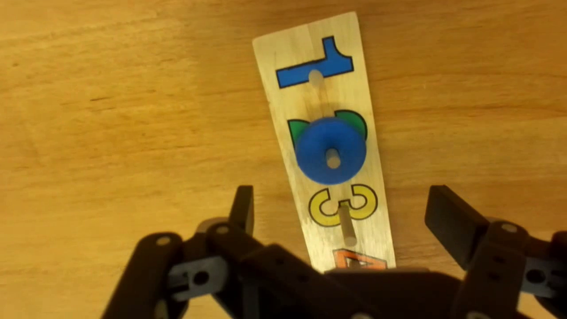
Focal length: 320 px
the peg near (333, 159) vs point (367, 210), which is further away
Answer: point (367, 210)
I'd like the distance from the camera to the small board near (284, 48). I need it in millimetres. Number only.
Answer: 171
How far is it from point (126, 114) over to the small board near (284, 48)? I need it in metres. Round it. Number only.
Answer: 0.10
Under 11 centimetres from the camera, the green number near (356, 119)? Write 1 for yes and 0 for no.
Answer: 0
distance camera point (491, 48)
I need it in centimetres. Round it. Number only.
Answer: 17
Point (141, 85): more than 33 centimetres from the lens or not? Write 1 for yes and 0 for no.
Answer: 0
